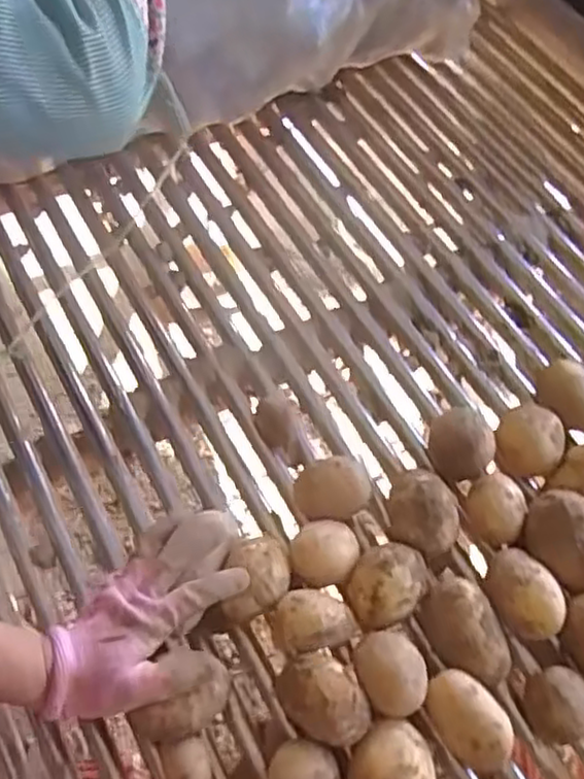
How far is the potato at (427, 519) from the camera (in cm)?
58.3
